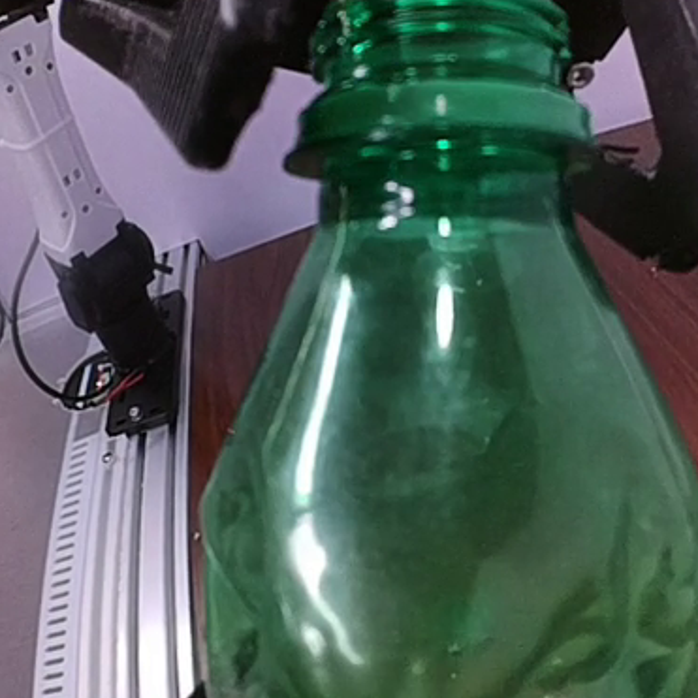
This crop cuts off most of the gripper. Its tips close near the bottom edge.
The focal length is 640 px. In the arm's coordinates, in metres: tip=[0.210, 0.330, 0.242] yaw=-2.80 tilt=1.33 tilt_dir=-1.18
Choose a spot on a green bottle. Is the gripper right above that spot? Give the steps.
Green bottle: pixel (446, 503)
Spot straight below the gripper: (437, 671)
Offset right in the image ~ 0.013 m
Offset up in the image ~ -0.012 m (as if seen from straight overhead; perspective puts the point's pixel above the landing spot)
Image right, in the arm's axes = (cos(yaw), sin(yaw)) = (cos(-2.80), sin(-2.80)) = (-0.942, -0.335)
Image up, in the arm's axes = (-sin(yaw), cos(yaw)) = (0.335, -0.942)
Move = offset right * image right + offset up * image up = 0.013 * (-0.942, -0.335) + (-0.012) * (0.335, -0.942) = (-0.016, 0.007) m
New position = tip + move = (0.210, 0.330) + (-0.016, 0.007) = (0.194, 0.337) m
Length of the move = sqrt((-0.016)**2 + 0.007**2) = 0.017 m
Lined up (within 0.02 m)? 0.017 < 0.02, so yes
